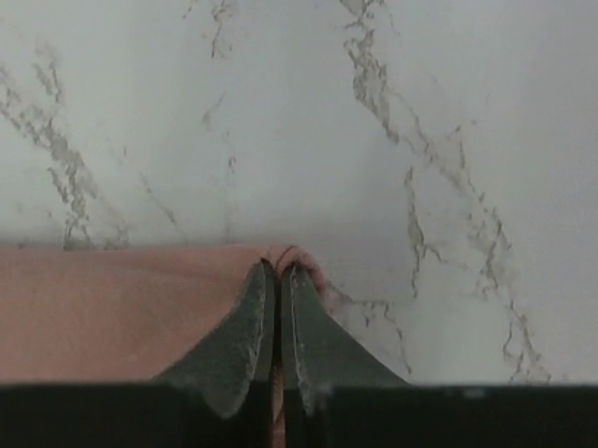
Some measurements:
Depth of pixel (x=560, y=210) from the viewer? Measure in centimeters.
About 17.3 cm.
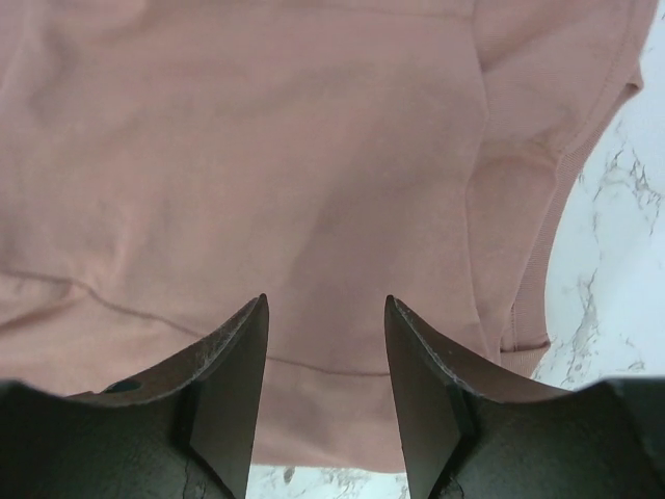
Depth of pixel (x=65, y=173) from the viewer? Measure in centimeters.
About 17.9 cm.
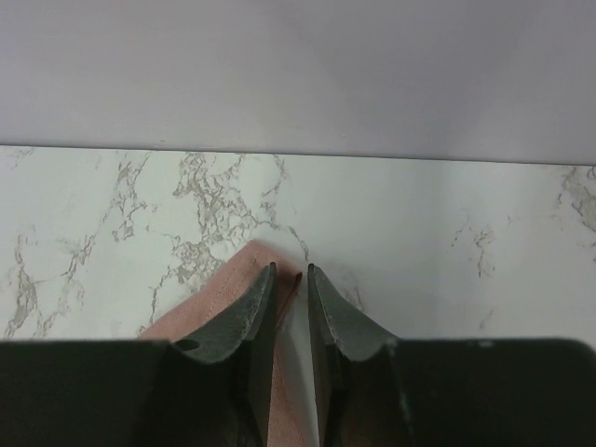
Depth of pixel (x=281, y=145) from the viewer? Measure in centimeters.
About 17.1 cm.
